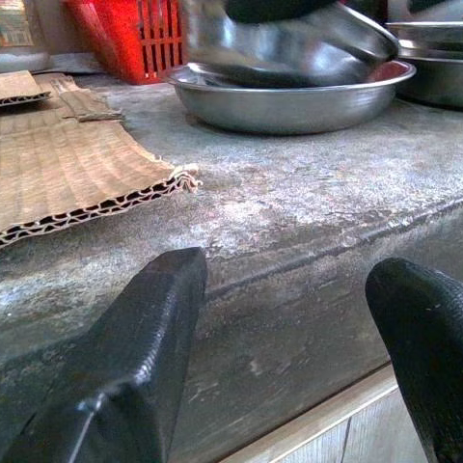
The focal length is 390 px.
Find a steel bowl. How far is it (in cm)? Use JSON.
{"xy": [280, 111], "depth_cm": 20.3}
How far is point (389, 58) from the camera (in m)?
0.232
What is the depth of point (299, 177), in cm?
16.7
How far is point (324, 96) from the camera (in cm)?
19.6
